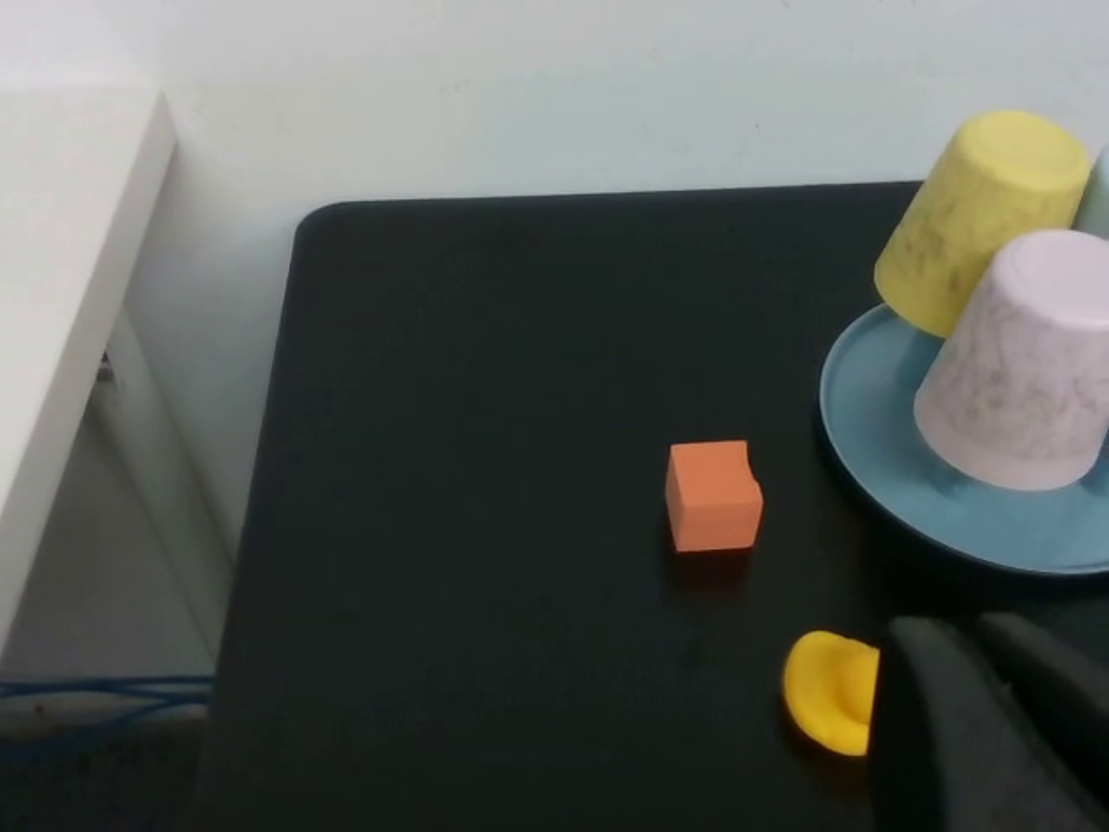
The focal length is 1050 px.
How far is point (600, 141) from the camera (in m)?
0.760
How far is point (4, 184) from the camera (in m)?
0.625
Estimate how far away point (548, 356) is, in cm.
65.7
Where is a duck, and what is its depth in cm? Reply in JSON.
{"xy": [830, 692], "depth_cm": 47.0}
